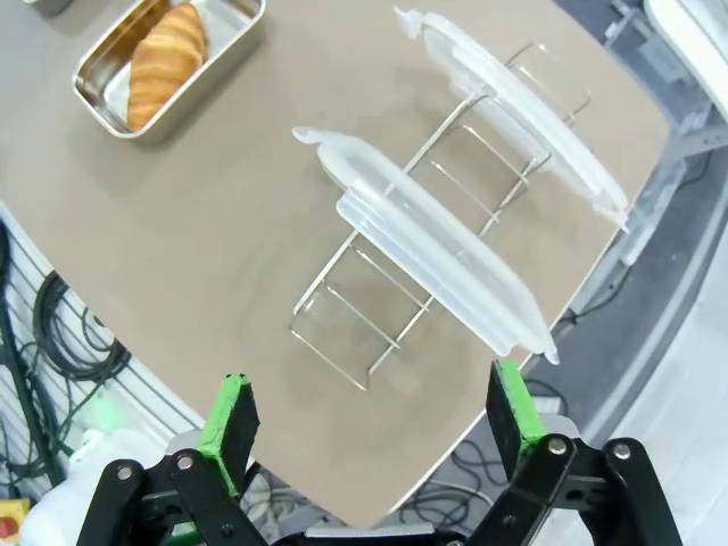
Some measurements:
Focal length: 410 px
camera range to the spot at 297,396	14.7 inches
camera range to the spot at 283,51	14.2 inches
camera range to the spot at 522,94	8.3 inches
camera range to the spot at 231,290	14.4 inches
